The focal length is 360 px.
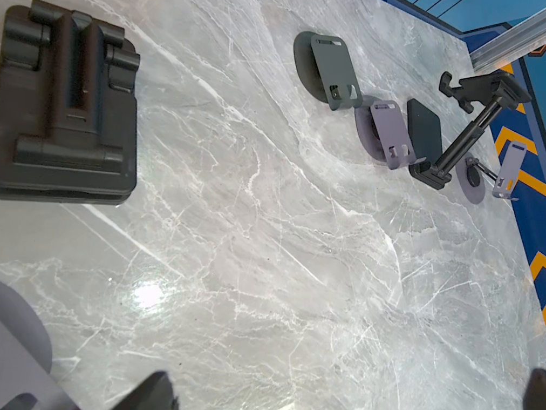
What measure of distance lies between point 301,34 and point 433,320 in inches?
13.45

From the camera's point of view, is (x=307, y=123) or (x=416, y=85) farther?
(x=416, y=85)

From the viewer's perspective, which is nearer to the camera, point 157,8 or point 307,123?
point 157,8

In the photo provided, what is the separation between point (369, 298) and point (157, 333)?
19.5cm

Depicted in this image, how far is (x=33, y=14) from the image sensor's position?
0.796 ft

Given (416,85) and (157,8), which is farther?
(416,85)

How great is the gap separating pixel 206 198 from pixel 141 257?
6.0cm

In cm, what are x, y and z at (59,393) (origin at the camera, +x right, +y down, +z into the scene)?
(-10.2, 8.7, 21.4)

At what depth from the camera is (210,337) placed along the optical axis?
0.274 metres

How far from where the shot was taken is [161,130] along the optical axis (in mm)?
292

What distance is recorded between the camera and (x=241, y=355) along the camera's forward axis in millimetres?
283

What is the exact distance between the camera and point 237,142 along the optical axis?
0.323 meters

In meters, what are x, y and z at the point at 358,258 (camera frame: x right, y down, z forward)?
(0.089, 0.051, 0.364)

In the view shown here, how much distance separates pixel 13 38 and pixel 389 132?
0.328 meters

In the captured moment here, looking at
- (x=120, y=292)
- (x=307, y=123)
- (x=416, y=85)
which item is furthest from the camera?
(x=416, y=85)

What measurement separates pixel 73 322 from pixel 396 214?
31.3cm

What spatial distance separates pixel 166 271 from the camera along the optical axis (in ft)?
0.888

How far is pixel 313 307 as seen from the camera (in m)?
0.323

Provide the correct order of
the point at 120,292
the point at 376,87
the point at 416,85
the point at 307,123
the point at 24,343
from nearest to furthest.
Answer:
the point at 24,343
the point at 120,292
the point at 307,123
the point at 376,87
the point at 416,85

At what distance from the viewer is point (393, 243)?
0.395 meters

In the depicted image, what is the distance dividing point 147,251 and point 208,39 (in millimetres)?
178

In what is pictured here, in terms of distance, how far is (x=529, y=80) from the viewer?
24.03 inches

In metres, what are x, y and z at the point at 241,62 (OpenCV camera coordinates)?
(-0.026, -0.124, 0.344)
